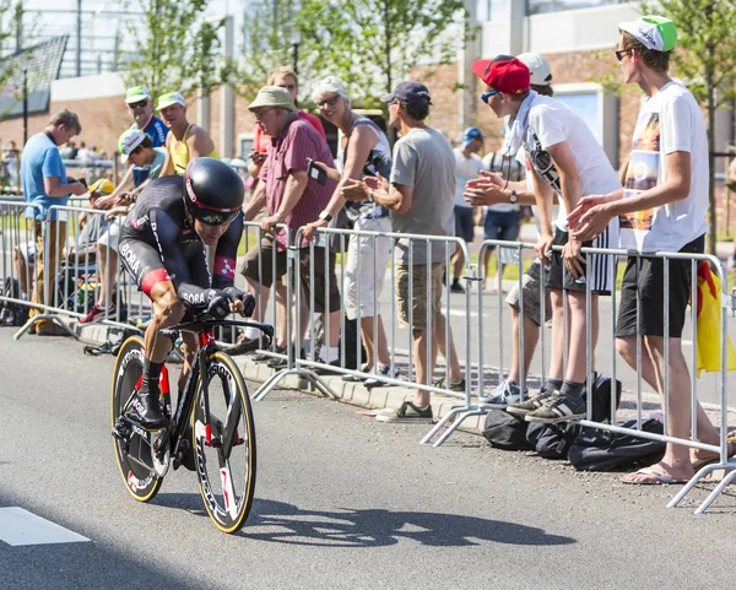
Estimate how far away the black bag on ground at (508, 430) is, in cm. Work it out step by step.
Edges: (482, 432), (526, 431)
Actual size ≈ 24.9 cm
Size in pixels = √((526 - 482)² + (432 - 431)²) = 44 px
Focal length ≈ 1440 px
Distance from the camera = focal length × actual size / size in pixels = 1440 × 24.9 / 44 = 814.9 cm
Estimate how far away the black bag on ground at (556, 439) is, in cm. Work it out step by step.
Edges: (525, 434), (578, 434)
Actual size ≈ 28.4 cm
Size in pixels = 578 - 525 = 53 px
Distance from the camera = focal length × actual size / size in pixels = 1440 × 28.4 / 53 = 771.6 cm
